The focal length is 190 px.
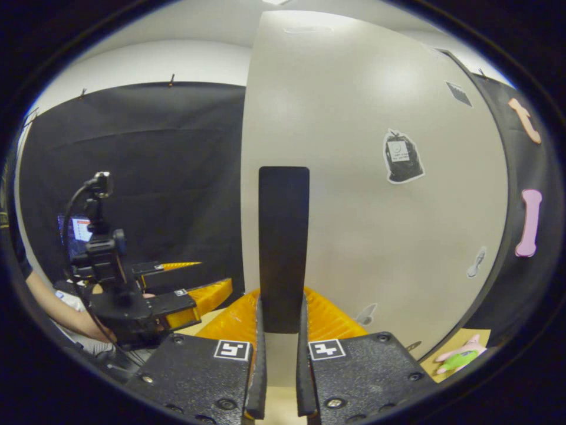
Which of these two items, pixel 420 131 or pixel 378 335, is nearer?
pixel 378 335

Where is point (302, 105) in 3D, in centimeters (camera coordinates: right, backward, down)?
(1.8, -14.2, -10.8)

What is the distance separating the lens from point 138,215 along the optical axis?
0.646 metres

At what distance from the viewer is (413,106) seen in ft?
0.382

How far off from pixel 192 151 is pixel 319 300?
2.797ft

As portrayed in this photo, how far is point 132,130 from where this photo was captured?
569 mm

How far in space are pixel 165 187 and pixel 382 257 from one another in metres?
0.841

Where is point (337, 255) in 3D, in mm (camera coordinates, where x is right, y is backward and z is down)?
(43, -141, 38)

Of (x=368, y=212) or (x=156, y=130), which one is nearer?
(x=368, y=212)

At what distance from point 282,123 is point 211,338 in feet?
0.597

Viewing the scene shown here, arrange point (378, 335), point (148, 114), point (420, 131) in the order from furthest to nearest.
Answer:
1. point (148, 114)
2. point (420, 131)
3. point (378, 335)

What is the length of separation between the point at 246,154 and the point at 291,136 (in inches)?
1.65

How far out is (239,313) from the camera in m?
0.102

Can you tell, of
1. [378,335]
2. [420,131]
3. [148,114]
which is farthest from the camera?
[148,114]

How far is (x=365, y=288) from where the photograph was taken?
13.5 centimetres

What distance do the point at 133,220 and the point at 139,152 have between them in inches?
13.57

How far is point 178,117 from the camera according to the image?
0.684m

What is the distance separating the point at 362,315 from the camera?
5.35 inches

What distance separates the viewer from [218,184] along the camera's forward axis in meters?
0.805

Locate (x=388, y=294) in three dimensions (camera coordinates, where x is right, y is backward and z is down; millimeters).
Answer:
(92, -130, 80)

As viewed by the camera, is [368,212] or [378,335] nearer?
[378,335]

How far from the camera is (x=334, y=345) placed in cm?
6.2

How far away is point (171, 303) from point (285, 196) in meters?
0.163
